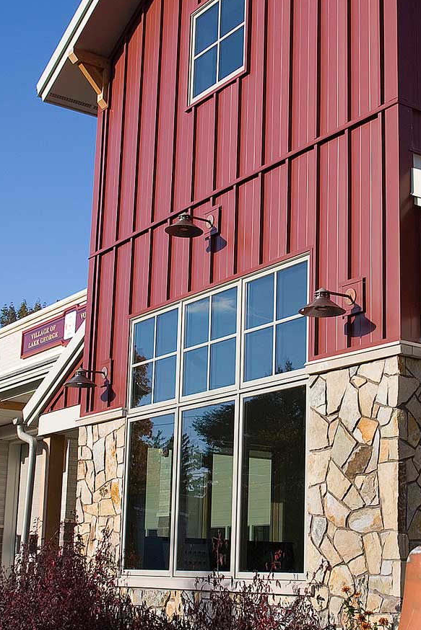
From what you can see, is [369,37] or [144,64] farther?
[144,64]

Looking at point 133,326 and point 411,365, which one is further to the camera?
point 133,326

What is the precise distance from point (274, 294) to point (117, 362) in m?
3.62

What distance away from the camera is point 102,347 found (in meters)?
14.5

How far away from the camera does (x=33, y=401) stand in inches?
644

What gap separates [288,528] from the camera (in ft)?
33.3

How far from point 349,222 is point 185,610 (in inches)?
159

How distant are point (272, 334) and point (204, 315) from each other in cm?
153

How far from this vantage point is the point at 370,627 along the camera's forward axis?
8.42 m

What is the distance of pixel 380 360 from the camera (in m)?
9.11

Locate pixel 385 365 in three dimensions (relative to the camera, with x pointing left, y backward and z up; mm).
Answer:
(-1485, -9038, -431)

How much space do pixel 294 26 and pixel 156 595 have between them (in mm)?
6477

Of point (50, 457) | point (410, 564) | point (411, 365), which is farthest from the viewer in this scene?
point (50, 457)

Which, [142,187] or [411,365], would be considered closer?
[411,365]

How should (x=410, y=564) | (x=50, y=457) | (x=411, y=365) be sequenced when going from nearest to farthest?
1. (x=410, y=564)
2. (x=411, y=365)
3. (x=50, y=457)

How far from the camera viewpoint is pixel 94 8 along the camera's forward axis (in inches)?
584

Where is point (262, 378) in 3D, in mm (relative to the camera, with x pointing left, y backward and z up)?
(-532, -10904, -649)

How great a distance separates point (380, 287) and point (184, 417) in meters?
3.65

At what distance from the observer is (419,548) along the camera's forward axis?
3.45 meters

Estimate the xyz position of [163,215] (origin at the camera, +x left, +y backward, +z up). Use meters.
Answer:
(0.58, -13.40, 1.25)

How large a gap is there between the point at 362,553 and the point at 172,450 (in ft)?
12.3

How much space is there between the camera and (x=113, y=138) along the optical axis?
15.2m

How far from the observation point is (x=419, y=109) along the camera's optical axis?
9.66 m
